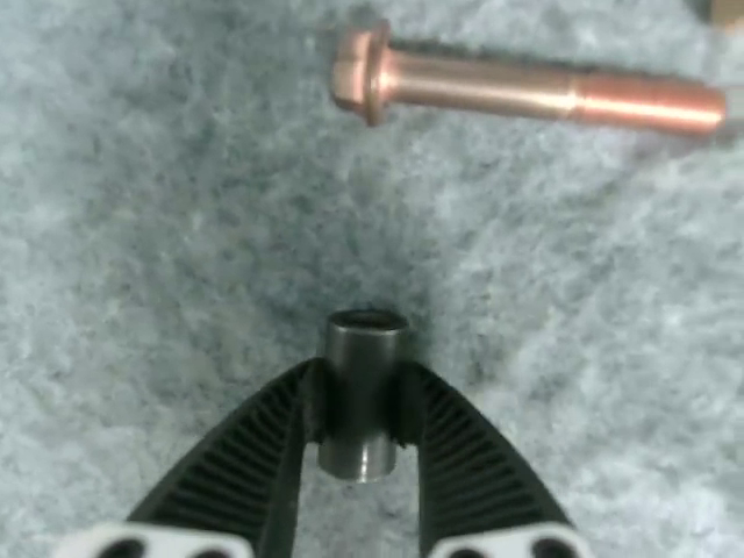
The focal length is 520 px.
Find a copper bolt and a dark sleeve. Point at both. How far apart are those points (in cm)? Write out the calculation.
Copper bolt: pixel (522, 91), depth ~ 9.9 cm
Dark sleeve: pixel (363, 402), depth ~ 11.2 cm
Offset across the image ~ 6.9 cm
Depth offset = 11.2 - 9.9 = 1.3 cm
Straight-line distance = sqrt(offset across the image**2 + depth offset**2) = sqrt(6.9**2 + 1.3**2) = 7.0 cm
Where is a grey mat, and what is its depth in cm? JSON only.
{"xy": [141, 234], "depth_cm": 12.6}
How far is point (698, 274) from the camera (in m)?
0.106
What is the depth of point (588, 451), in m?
0.116
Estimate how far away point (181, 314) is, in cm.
12.8
